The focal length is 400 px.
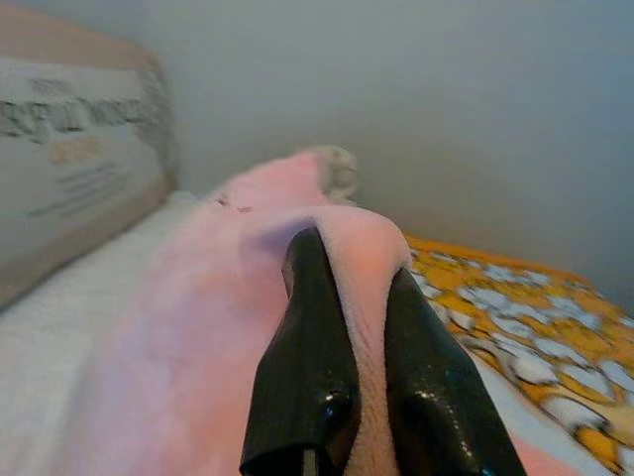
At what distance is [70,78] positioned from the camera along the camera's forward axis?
2.690 ft

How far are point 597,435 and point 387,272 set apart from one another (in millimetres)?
800

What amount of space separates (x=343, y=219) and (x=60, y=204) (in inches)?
32.38

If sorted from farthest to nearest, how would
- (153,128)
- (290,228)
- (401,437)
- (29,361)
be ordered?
(153,128) → (29,361) → (290,228) → (401,437)

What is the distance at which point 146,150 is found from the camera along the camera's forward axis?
1.12 m

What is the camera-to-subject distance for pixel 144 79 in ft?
3.79

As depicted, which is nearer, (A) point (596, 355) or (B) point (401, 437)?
(B) point (401, 437)

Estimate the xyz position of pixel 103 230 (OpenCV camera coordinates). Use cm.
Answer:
(-47.8, -1.1, 90.5)

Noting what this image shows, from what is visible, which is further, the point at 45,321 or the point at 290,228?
the point at 45,321

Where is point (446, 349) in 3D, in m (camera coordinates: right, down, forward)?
(0.020, 0.018, 0.062)

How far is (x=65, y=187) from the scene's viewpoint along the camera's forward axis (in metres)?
0.77

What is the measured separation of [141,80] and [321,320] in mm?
1266

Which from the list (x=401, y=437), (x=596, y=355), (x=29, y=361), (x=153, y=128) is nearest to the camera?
(x=401, y=437)

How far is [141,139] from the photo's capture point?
1.10 metres

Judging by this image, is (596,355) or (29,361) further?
(596,355)

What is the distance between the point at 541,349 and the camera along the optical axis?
918 millimetres

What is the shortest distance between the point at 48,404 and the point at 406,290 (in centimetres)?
58.6

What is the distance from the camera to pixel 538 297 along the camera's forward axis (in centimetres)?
121.2

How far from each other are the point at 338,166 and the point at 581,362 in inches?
31.96

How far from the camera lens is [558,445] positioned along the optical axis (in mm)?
650

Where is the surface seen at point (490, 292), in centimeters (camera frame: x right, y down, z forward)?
(51.4, 16.6, 117.6)

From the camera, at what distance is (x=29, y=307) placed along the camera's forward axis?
65.8 centimetres

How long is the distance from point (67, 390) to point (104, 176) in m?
0.52
